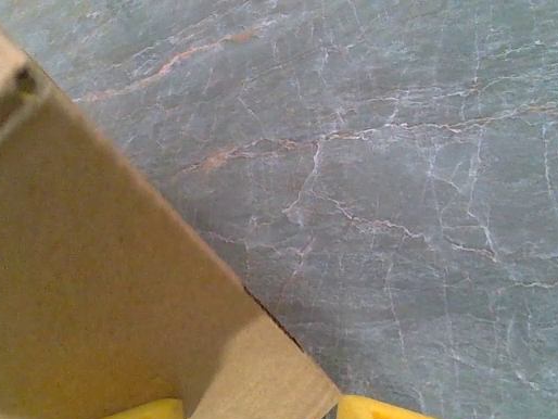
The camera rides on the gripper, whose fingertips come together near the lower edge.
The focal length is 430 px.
(1) need to line up on the box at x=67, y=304, how much each way
In millimeters, please. Just the number. Use signs: + is right and up.
Solution: (-31, 36)
